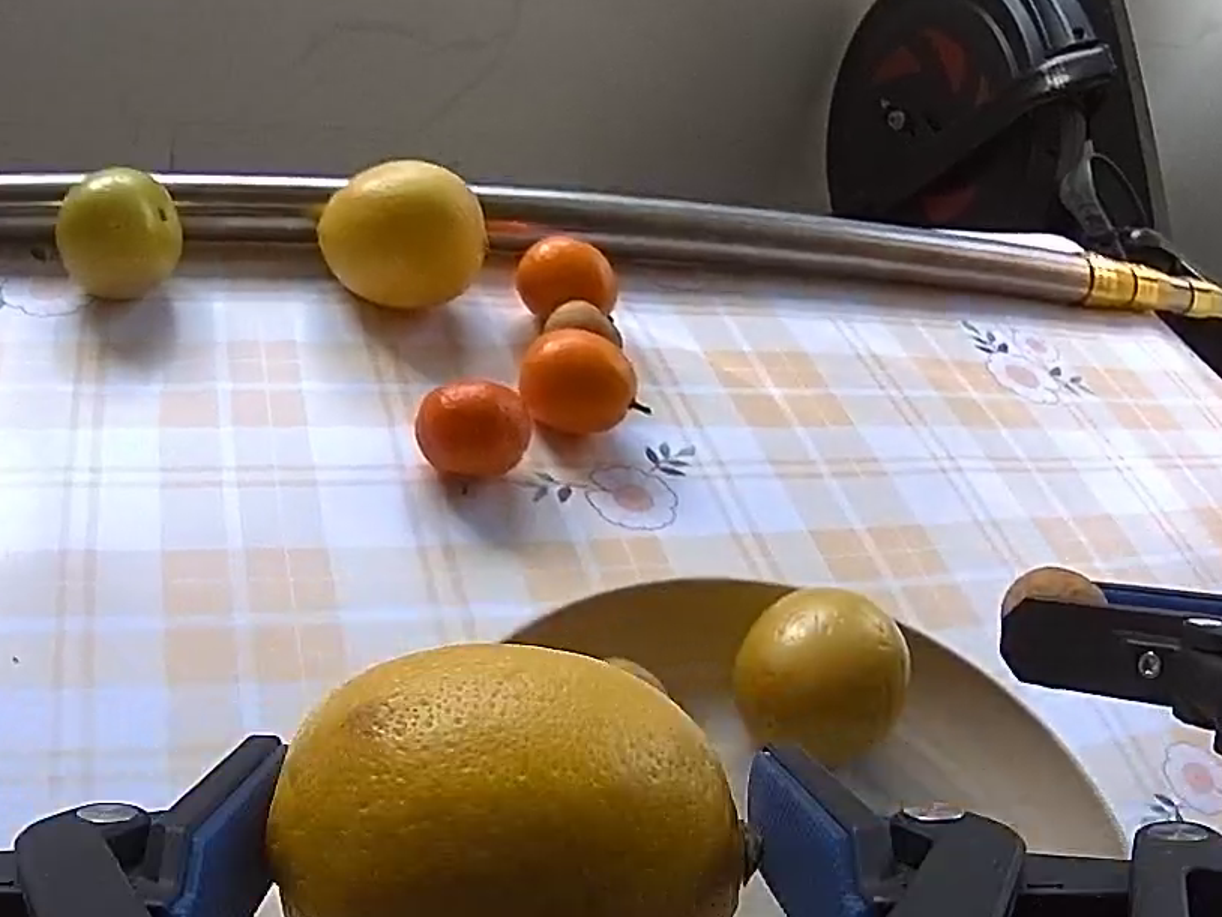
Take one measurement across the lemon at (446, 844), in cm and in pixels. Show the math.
Actual size ≈ 5.4 cm
Opposite edges: (267, 844), (742, 844)
Apparent size = 742 − 267 = 475 px
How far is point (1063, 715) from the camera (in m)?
0.33
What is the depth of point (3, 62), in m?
1.25
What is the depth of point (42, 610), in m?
0.28
